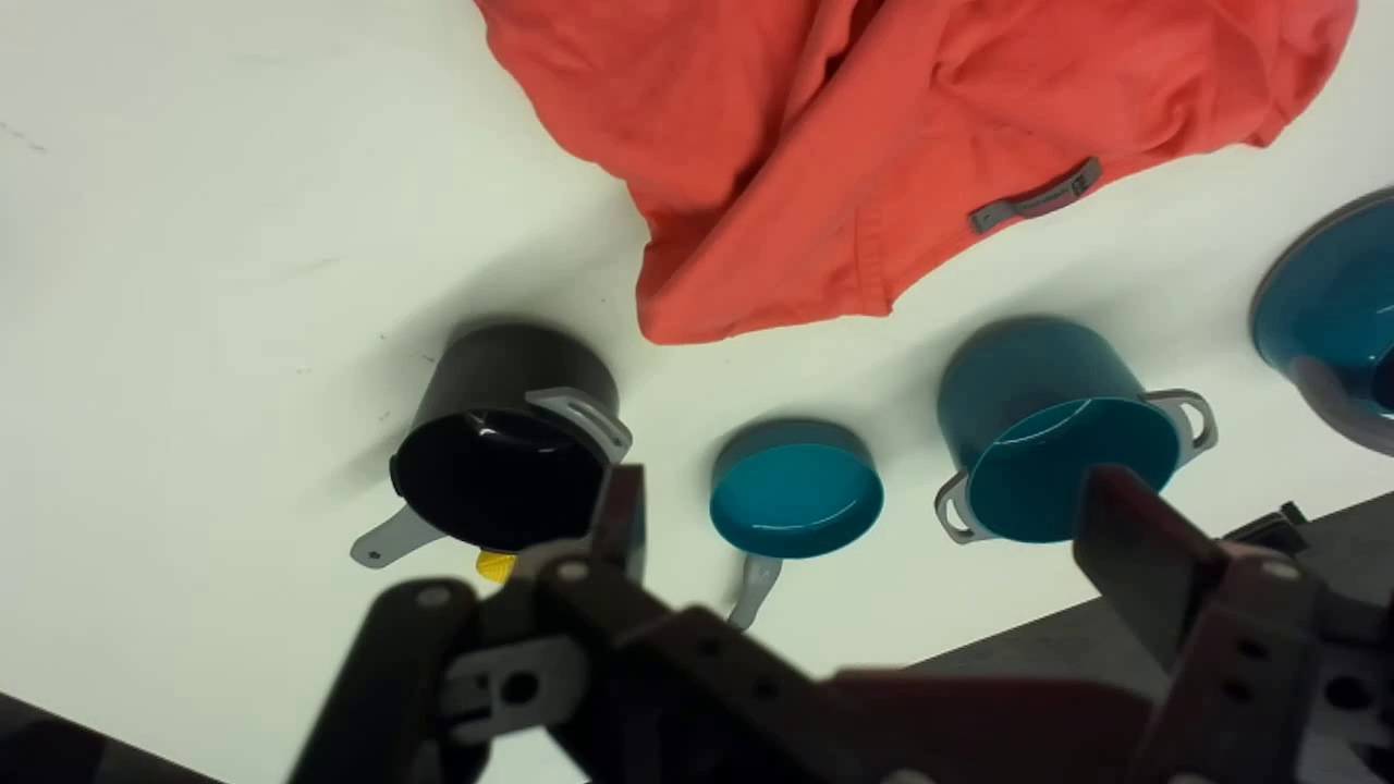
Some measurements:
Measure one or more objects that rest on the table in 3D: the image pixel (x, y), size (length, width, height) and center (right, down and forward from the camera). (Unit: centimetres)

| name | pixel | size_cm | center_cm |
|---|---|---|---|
| blue bowl | [782, 489] | [11.4, 11.3, 2.2] | [6.8, 6.5, 54.4] |

